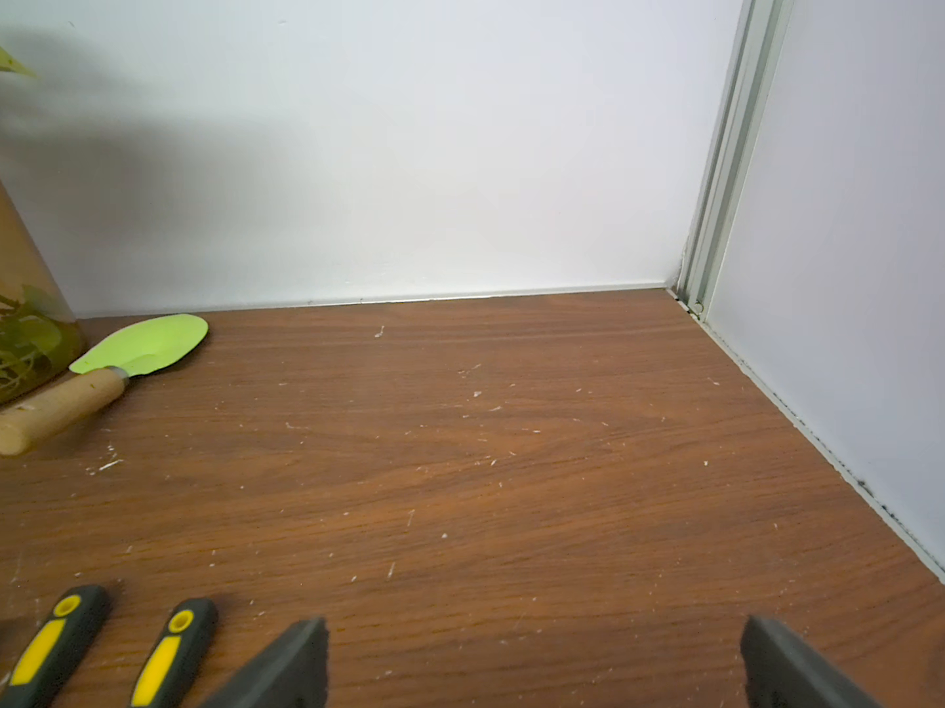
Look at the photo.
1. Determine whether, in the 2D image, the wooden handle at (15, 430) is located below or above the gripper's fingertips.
Above.
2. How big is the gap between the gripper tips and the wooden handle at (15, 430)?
33.1 centimetres.
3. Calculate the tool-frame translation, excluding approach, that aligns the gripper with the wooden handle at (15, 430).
Left: 29.1 centimetres, then down: 4.0 centimetres.
